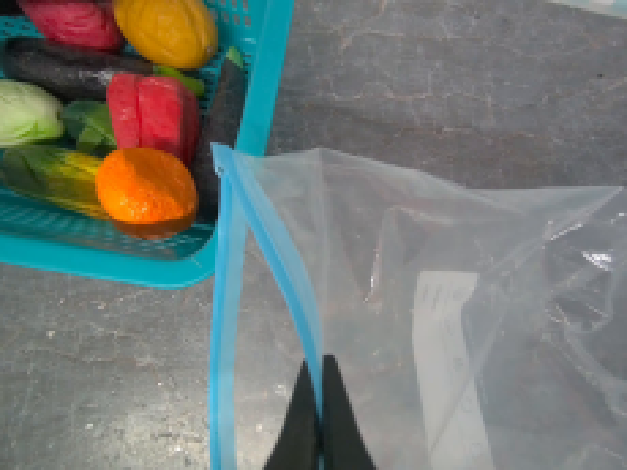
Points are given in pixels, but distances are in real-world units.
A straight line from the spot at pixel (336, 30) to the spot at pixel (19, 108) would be 29 cm long.
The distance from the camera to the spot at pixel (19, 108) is 21 cm.
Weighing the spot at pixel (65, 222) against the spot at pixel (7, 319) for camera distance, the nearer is the spot at pixel (65, 222).
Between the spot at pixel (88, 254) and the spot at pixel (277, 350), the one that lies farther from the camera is the spot at pixel (277, 350).
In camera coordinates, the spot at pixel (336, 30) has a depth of 28 cm.
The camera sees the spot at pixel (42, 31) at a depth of 22 cm.
